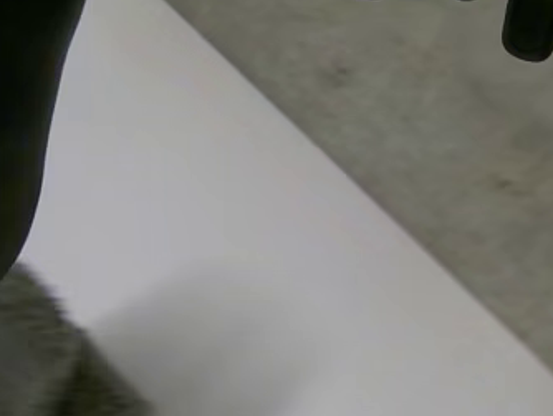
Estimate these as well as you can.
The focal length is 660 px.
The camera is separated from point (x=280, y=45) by 0.696 m.
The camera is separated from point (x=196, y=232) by 0.422 m.
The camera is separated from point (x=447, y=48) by 0.636 m.
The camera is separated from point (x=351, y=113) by 0.687 m.
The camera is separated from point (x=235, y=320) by 0.374 m.
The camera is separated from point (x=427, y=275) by 0.631 m.
